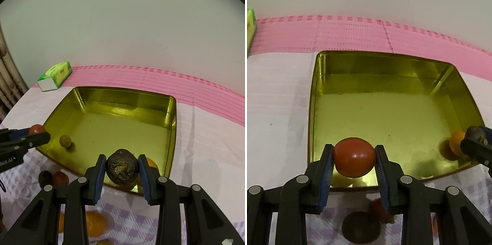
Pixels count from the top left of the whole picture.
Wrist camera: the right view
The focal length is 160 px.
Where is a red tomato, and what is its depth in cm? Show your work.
Pixel: (353, 157)
Opposite edges: (333, 157), (376, 157)
Size in the image = 376 − 333 = 43 px
True size ≈ 3.0 cm
Distance from the camera = focal length × true size ÷ size in the image = 160 × 3.0 ÷ 43 = 11.2 cm
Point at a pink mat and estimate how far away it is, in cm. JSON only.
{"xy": [378, 35], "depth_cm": 33.7}
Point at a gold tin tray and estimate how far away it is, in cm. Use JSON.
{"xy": [321, 98], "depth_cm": 22.7}
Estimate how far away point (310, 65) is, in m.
0.259
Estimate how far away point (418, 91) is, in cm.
25.7
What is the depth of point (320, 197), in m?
0.069
